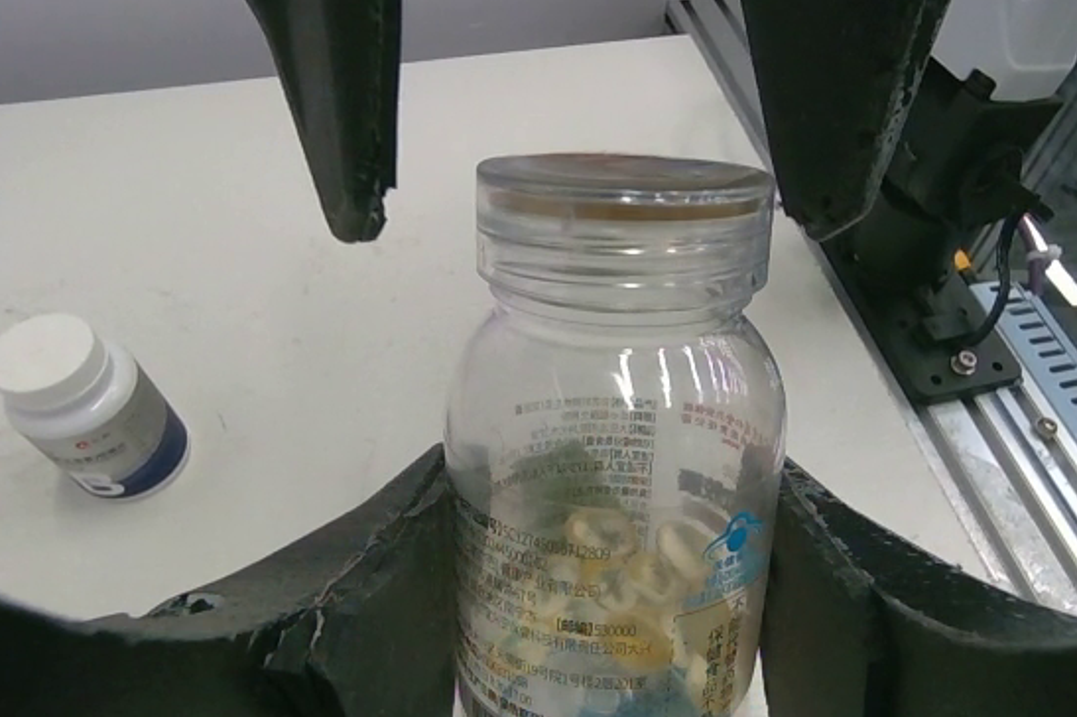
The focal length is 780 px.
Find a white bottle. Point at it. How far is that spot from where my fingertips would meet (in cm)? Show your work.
Where the fingertips would meet: at (613, 464), depth ≈ 14.9 cm
White bottle: at (81, 406), depth ≈ 30.6 cm
Ahead = object depth − fingertip depth = 30.6 − 14.9 = 15.7 cm
Right of the fingertips ≈ -21.3 cm
Down from the fingertips ≈ -0.3 cm
Distance = √(ahead² + right² + down²) = √(15.7² + (-21.3)² + (-0.3)²) = 26.5 cm
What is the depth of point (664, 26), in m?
0.660
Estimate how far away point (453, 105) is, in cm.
53.8
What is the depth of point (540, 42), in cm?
63.8
